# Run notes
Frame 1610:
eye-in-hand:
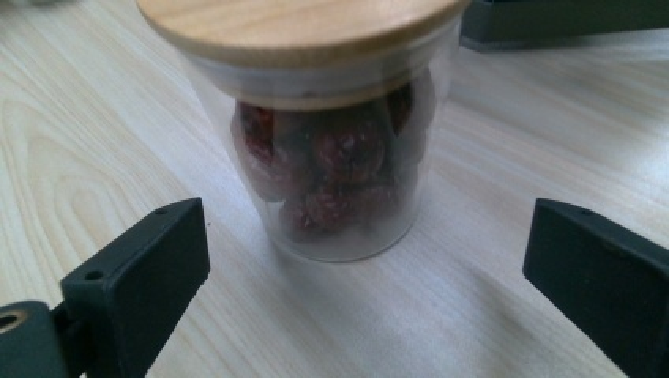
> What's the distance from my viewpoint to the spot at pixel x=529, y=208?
13.1 cm
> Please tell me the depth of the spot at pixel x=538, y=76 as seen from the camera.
17.4 cm
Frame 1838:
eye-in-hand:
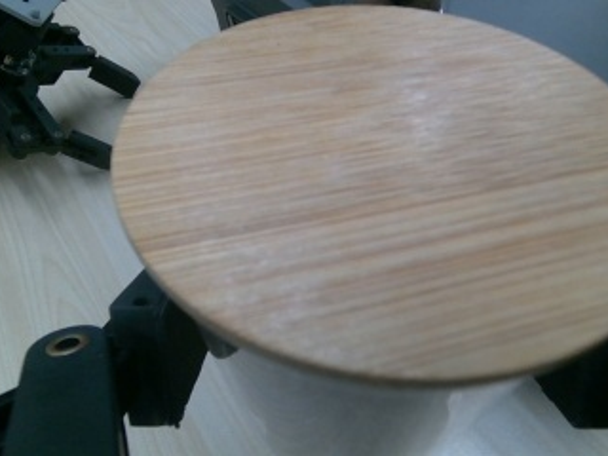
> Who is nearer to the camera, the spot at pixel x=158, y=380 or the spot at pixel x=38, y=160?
the spot at pixel x=158, y=380
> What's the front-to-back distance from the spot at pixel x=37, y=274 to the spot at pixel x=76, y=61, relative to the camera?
7.4 cm
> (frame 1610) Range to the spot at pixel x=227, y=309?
11.6 cm
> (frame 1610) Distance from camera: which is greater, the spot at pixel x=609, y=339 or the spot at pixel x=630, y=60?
the spot at pixel x=630, y=60
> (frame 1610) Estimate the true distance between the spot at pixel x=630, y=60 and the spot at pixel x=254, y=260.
21.2 cm
